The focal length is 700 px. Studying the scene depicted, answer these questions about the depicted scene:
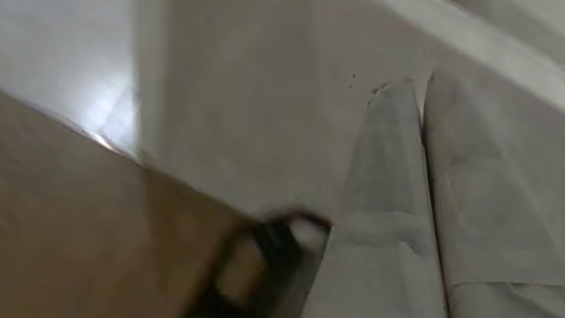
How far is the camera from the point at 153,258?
1.13 meters

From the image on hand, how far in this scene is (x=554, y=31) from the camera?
486mm

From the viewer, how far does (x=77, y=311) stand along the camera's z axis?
3.569 feet

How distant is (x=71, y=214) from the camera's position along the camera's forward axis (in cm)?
114.5

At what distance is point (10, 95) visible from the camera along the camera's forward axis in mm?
1193

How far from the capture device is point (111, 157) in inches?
46.14
